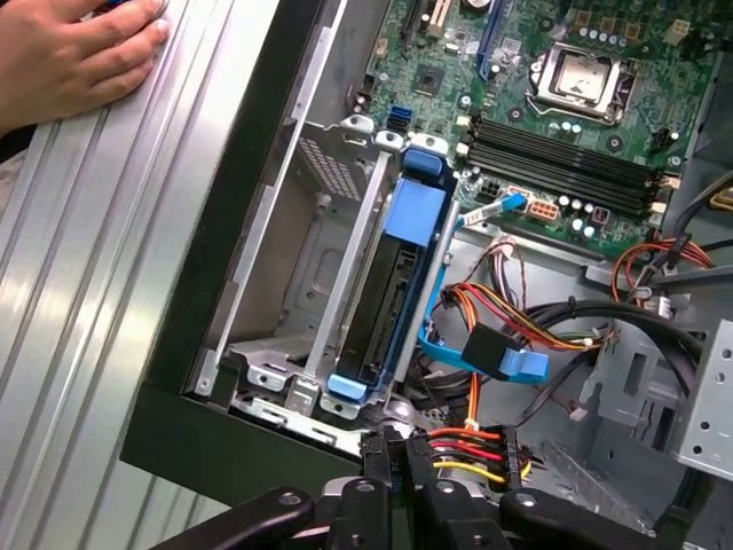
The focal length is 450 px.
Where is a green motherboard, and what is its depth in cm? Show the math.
Location: (597, 85)
Edges: (392, 128), (696, 128)
Size in pixels = 696 − 392 = 304 px
Real size ≈ 22.6 cm
Distance = focal length × real size / size in pixels = 450 × 22.6 / 304 = 33.5 cm
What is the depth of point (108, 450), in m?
0.376
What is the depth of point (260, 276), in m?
0.283
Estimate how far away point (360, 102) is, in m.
0.349
